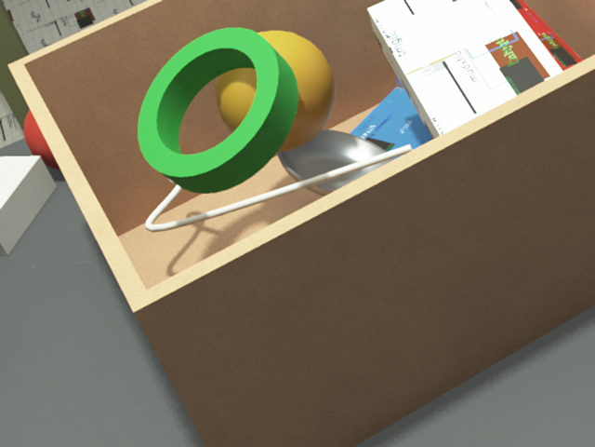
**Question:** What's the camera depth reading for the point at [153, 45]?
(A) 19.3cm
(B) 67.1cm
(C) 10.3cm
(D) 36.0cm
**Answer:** (B) 67.1cm

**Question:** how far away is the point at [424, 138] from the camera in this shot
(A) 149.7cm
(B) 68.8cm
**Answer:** (B) 68.8cm

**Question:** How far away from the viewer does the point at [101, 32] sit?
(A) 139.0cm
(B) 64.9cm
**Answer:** (B) 64.9cm

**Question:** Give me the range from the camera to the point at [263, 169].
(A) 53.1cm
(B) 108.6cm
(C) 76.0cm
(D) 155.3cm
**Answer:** (C) 76.0cm

